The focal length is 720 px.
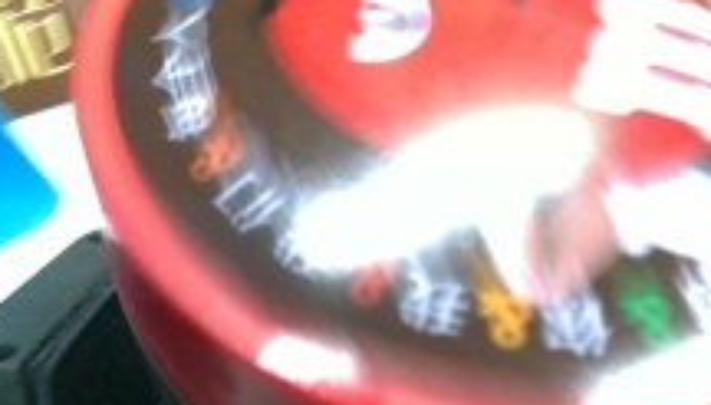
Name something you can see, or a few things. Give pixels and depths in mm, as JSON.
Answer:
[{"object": "round red candy tin", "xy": [508, 215], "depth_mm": 43}]

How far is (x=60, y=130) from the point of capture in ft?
0.48

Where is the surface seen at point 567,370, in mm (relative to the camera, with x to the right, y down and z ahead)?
(12, 9, 38)

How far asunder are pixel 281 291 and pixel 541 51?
2.7cm

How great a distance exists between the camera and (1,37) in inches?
5.22

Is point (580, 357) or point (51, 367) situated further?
point (51, 367)

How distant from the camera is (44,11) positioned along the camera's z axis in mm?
133

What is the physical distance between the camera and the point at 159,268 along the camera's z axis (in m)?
0.04

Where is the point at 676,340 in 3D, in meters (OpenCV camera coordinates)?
(0.018, 0.008, 0.039)

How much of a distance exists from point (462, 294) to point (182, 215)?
1.7 cm

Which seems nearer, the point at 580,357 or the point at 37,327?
the point at 580,357

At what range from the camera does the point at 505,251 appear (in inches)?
1.65

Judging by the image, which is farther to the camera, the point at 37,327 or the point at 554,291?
the point at 37,327

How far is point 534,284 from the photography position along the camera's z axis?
4.1 centimetres

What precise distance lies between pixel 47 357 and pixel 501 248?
0.04 m

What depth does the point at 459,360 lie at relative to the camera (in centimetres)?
3.8

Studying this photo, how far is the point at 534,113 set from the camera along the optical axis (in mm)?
49
